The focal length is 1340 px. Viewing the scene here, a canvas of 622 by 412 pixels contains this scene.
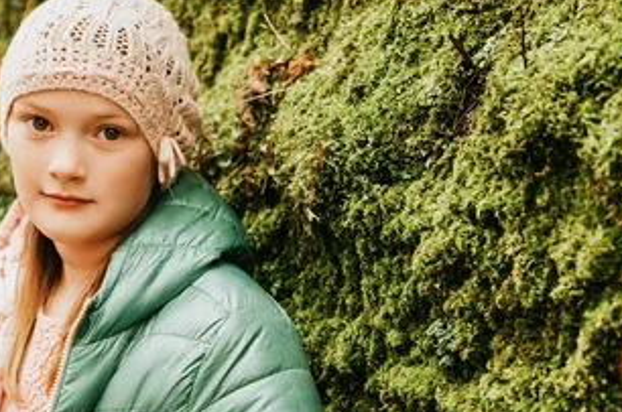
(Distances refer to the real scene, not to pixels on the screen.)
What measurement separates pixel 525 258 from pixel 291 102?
28.8 inches

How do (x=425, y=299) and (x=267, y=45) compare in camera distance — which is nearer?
(x=425, y=299)

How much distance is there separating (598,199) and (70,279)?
1.09m

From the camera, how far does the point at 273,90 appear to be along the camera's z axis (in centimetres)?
290

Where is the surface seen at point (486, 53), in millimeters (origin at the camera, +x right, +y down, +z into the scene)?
(319, -277, 2469)

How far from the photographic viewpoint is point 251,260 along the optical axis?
107 inches

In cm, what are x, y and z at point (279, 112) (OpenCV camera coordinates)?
(-7, -20, 286)

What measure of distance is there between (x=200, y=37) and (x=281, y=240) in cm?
62

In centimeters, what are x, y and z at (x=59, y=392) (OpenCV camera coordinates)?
(-46, 35, 246)

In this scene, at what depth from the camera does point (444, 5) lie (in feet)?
8.52

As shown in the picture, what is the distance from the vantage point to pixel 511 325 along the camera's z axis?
2.36 metres

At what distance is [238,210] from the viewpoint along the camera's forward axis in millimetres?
2978

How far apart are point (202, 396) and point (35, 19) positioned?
0.79m

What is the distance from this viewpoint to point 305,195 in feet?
8.92

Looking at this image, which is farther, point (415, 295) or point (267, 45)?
point (267, 45)

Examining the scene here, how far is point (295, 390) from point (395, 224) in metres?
0.37

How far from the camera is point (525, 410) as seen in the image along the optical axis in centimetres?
228

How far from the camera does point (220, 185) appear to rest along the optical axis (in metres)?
3.01

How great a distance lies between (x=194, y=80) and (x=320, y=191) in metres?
0.34

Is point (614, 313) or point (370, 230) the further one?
point (370, 230)

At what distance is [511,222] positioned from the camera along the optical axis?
234cm
